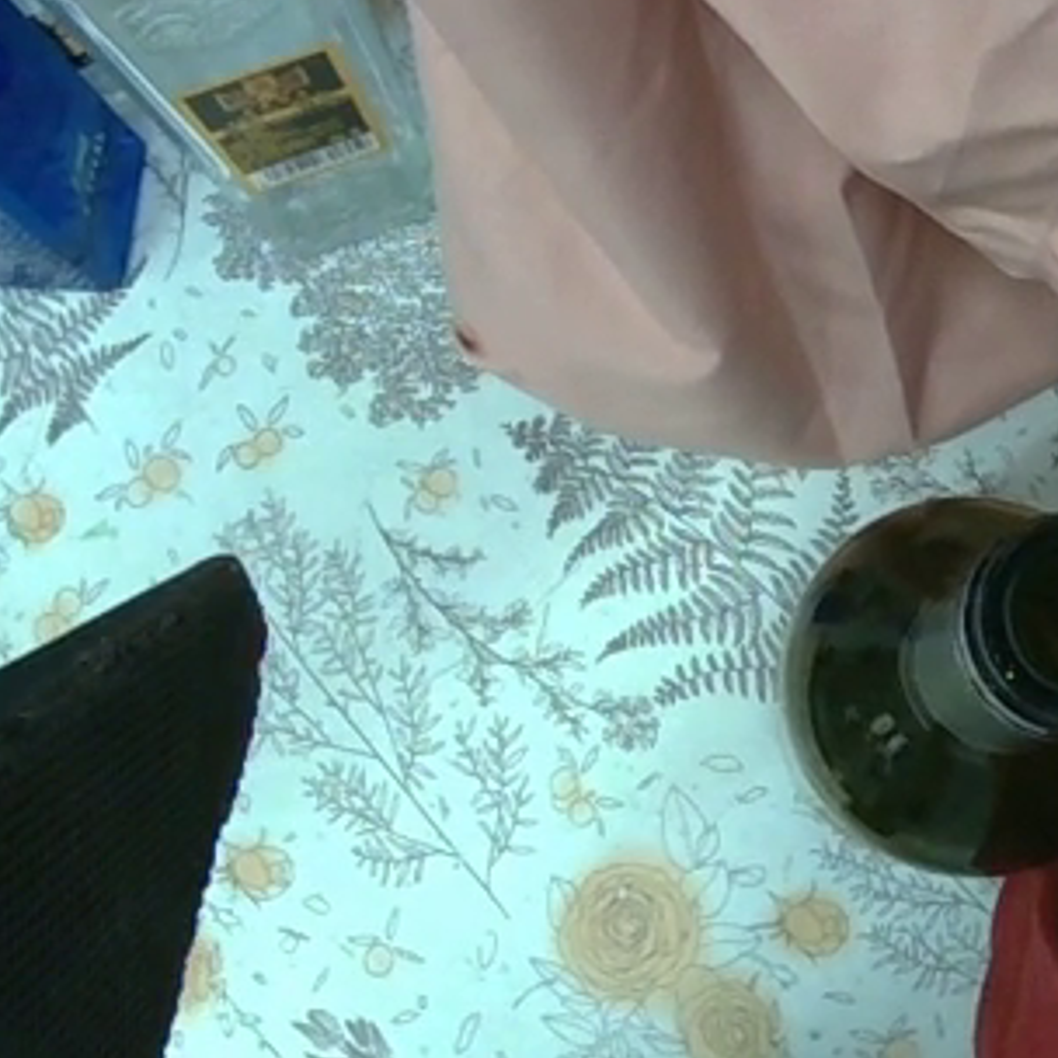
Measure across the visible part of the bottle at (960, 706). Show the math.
Real span: about 7.0 cm
Edge pixels: (944, 867), (982, 500)
Span in pixels = sqrt((982 - 944)^2 + (867 - 500)^2) = 369 px
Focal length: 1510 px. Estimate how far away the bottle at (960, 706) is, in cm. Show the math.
Distance = focal length * real span / span in pixels = 1510 * 7.0 / 369 = 28.6 cm
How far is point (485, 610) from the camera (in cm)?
48.7
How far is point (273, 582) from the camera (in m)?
0.492
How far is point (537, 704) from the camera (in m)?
0.478
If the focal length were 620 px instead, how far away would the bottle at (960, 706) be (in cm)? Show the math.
Distance = focal length * real span / span in pixels = 620 * 7.0 / 369 = 11.8 cm
